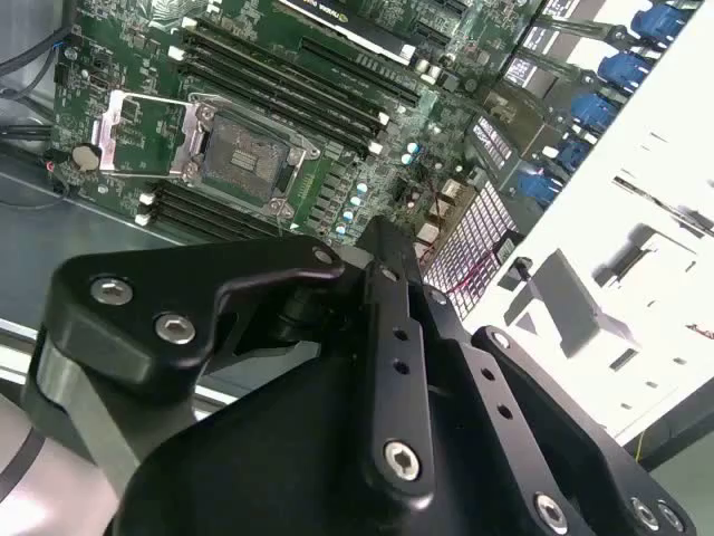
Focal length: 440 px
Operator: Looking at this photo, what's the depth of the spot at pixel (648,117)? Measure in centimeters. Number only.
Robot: 17.3
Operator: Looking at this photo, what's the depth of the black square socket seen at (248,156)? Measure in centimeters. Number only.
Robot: 34.1
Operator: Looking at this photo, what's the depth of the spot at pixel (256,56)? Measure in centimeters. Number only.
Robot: 30.4
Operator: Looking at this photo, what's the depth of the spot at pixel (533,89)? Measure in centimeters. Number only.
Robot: 31.3
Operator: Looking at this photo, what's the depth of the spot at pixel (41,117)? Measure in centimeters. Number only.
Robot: 34.8
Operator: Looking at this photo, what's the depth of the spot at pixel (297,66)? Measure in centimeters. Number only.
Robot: 30.7
